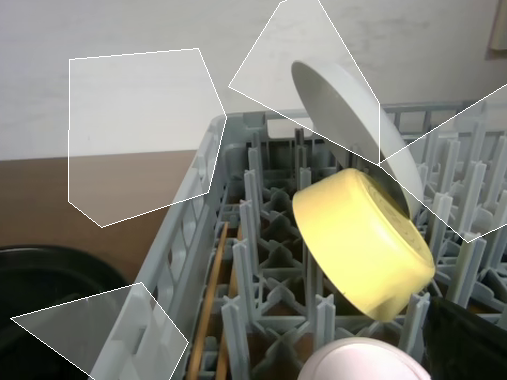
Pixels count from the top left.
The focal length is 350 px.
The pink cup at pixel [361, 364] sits 8 cm from the gripper's fingertips.
